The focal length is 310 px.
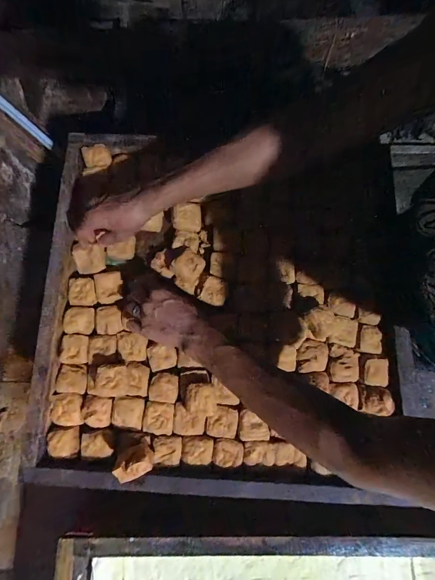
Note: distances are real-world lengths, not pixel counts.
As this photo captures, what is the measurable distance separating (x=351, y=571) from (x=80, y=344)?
1.776ft

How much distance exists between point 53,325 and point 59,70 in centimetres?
68.4

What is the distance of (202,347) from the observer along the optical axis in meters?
0.419

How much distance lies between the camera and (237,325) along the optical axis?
1.724 ft

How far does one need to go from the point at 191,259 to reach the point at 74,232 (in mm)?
222

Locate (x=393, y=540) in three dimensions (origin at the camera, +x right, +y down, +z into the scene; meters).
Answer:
(0.246, 0.351, 0.431)

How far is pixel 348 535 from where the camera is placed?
0.431m

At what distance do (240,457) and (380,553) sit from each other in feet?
0.736

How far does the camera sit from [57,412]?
49.1 centimetres

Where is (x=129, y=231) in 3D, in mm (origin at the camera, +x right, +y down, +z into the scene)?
(-135, -89, 472)

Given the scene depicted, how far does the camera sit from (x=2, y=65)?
0.721 metres

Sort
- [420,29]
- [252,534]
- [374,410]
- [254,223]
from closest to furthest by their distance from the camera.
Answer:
1. [252,534]
2. [374,410]
3. [254,223]
4. [420,29]

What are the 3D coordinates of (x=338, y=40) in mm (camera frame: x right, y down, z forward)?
(259, -535, 661)

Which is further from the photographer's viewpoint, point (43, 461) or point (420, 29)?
point (420, 29)

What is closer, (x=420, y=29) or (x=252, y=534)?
(x=252, y=534)

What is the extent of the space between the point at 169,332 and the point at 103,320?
0.146 m

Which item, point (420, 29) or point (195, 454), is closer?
point (195, 454)

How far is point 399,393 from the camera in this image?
0.486m

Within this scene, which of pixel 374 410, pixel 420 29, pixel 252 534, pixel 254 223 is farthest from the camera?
pixel 420 29

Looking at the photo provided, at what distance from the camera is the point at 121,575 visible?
439mm

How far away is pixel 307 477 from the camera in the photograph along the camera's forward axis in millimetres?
461

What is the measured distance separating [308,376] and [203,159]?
36.8 centimetres

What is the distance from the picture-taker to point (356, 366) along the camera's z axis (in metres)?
0.506
